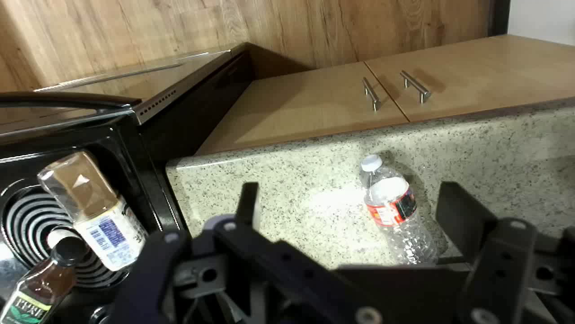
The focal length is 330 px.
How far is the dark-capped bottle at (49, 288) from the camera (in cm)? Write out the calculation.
Physical size ~ 6.4 cm
Edge pixels: (28, 272), (63, 299)
Size in pixels = sqrt((63 - 28)**2 + (299 - 272)**2) = 44 px
Depth = focal length * physical size / size in pixels = 330 * 6.4 / 44 = 48.0 cm
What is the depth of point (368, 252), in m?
0.561
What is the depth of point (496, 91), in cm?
62.2
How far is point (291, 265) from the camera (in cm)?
8.9
